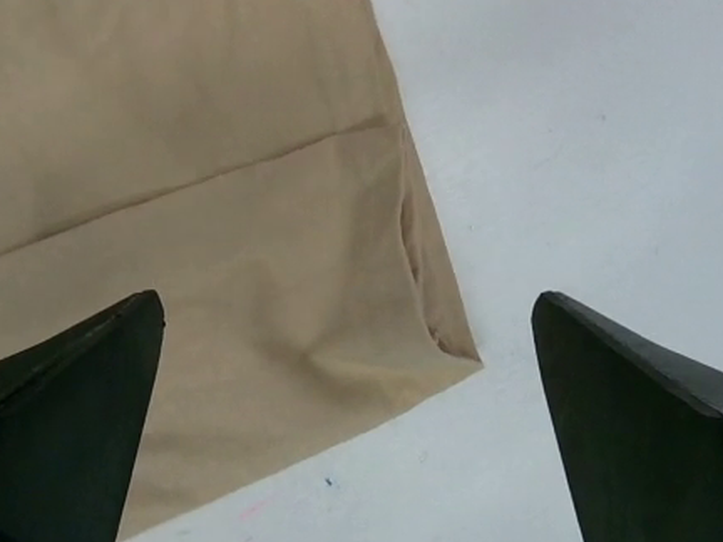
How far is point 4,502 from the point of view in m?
0.084

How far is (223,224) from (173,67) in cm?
5.8

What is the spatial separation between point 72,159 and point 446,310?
0.156 meters

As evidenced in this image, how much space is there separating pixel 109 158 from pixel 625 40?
0.689 ft

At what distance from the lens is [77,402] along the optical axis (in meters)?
0.105

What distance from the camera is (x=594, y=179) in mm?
283

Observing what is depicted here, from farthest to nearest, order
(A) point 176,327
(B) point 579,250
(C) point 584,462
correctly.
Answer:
(B) point 579,250
(A) point 176,327
(C) point 584,462

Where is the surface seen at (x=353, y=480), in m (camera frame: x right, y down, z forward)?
(-0.003, 0.091, 0.290)

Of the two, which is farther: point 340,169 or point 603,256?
point 603,256

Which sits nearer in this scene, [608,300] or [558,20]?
[558,20]

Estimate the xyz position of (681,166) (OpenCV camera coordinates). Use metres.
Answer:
(0.145, -0.047, 0.295)

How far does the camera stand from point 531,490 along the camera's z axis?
1.057 ft

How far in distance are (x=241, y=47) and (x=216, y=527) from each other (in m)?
0.192

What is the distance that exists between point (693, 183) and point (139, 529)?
0.924 ft

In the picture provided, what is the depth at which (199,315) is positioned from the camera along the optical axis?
0.814 ft

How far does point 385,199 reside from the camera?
258 millimetres

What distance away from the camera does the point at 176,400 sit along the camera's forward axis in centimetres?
25.5

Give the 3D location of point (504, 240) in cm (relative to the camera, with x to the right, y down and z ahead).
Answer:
(6.0, -1.3, 27.8)

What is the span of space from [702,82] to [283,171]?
19.1 cm

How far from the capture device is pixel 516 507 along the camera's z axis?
0.322 m

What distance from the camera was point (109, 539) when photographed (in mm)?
121

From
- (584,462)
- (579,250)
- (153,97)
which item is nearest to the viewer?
(584,462)
